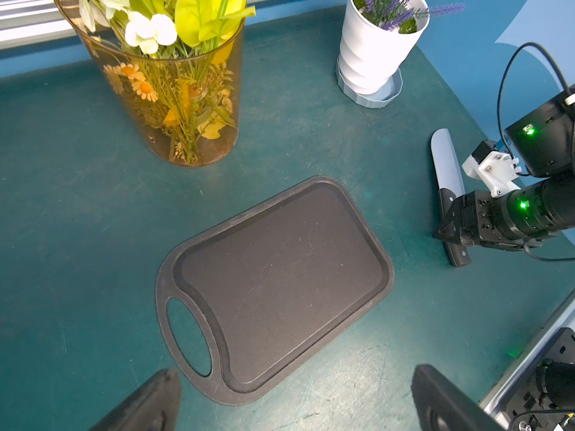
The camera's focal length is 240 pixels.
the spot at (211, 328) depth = 29.3 centimeters
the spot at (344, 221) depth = 37.0 centimeters
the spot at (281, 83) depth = 43.6 centimeters
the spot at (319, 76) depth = 45.8 centimeters
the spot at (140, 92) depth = 25.1 centimeters
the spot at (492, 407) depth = 31.4 centimeters
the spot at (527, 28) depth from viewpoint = 43.9 centimeters
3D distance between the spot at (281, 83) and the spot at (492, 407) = 56.9 centimeters
